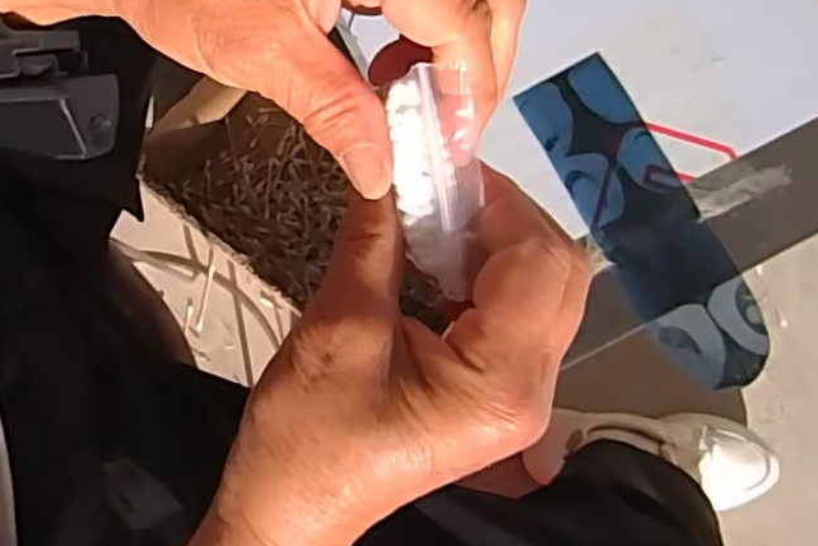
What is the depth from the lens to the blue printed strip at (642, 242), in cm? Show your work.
Edges: (550, 76), (746, 385)
Actual size parallel to the image plane ≈ 20.5 cm
Size in the image = √((746 − 550)² + (385 − 76)²) = 366 px
Focal length ≈ 770 px
Distance from the camera = focal length × actual size / size in the image = 770 × 20.5 / 366 = 43.1 cm
